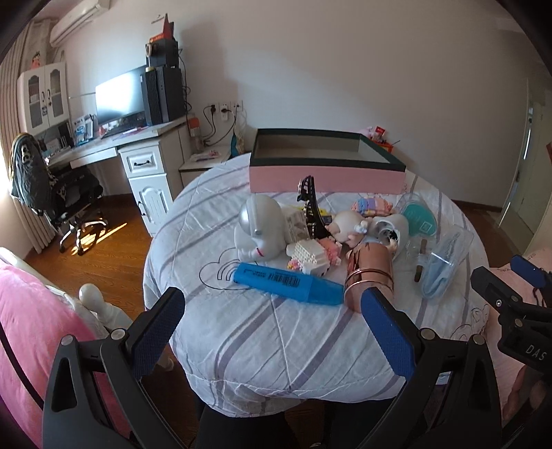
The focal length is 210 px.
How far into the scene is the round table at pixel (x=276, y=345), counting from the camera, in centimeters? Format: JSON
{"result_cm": 15.1}
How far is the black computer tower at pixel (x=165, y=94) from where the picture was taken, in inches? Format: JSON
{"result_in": 38.2}
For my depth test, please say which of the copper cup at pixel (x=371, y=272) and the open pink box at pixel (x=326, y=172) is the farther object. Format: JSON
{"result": "open pink box"}
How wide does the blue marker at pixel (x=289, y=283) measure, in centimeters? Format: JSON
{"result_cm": 2.6}
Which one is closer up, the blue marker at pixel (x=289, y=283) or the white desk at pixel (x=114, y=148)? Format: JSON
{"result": "blue marker"}
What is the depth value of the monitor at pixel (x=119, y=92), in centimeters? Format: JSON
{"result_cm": 103.9}
